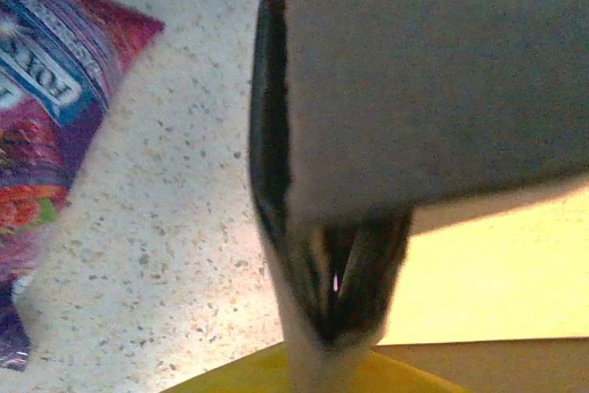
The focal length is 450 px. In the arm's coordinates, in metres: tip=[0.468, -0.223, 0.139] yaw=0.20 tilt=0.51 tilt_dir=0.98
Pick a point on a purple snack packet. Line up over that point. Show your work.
Purple snack packet: pixel (7, 134)
Spot straight below the gripper: (224, 246)
Offset right in the image ≈ -0.076 m
Offset up in the image ≈ 0.050 m
Image right, in the arm's axes = (cos(yaw), sin(yaw)) = (cos(0.20), sin(0.20)) = (0.980, 0.199)
Image up, in the arm's axes = (-sin(yaw), cos(yaw)) = (-0.199, 0.980)
Move = offset right × image right + offset up × image up = -0.076 × (0.980, 0.199) + 0.050 × (-0.199, 0.980) = (-0.084, 0.034) m
New position = tip + move = (0.468, -0.223) + (-0.084, 0.034) = (0.384, -0.189) m
Distance to move = √((-0.084)² + 0.034²) = 0.091 m
Lined up before moving (within 0.02 m)? 0.091 ≥ 0.02, so no
